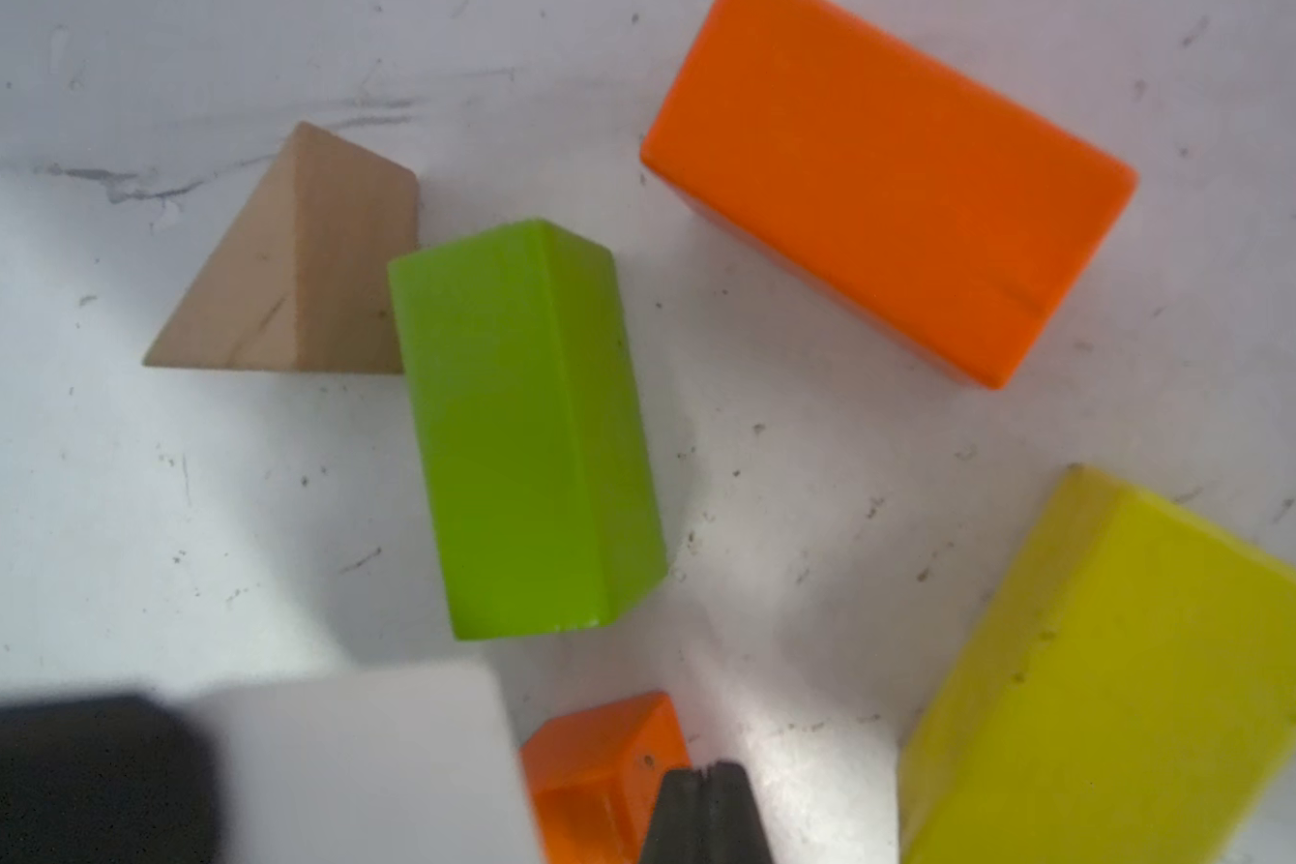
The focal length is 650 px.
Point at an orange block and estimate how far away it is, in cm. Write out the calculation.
Position in the image: (847, 152)
Edges: (683, 65), (1070, 284)
Size in the image = sqrt((1070 - 683)**2 + (284 - 65)**2) = 445 px
Physical size ~ 6.1 cm
Depth = focal length * physical size / size in the image = 650 * 6.1 / 445 = 8.9 cm
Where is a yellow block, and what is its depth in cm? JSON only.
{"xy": [1150, 669], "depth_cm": 8.4}
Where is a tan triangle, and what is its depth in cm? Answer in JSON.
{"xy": [286, 306], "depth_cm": 11.6}
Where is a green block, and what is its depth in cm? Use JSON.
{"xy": [506, 302], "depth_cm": 10.3}
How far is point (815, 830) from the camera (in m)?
0.124
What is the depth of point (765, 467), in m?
0.122
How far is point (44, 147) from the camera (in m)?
0.171
